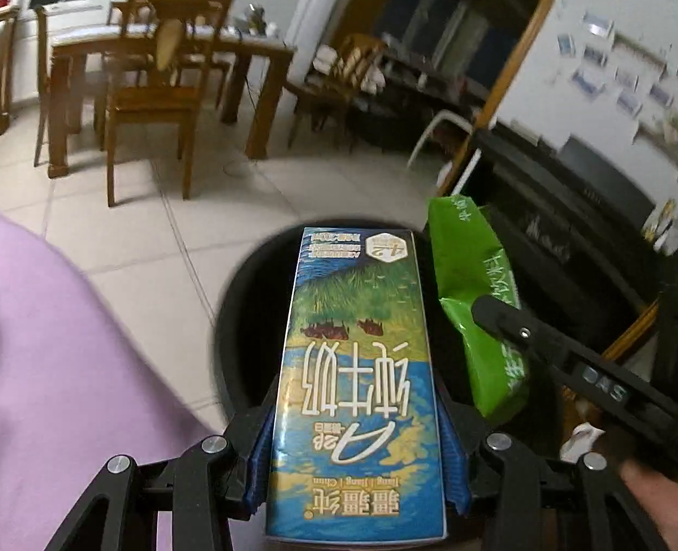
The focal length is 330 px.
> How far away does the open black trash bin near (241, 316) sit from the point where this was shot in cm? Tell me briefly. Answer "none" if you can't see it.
The distance from the camera to the open black trash bin near (241, 316) is 19 cm.
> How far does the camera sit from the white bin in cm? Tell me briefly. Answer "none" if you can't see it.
none
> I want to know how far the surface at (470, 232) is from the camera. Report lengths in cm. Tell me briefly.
Seen from the camera, the surface at (470, 232) lies at a depth of 19 cm.
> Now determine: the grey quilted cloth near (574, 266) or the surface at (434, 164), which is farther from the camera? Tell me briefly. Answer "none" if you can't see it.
none
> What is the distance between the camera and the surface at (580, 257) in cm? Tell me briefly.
Looking through the camera, the surface at (580, 257) is about 118 cm away.
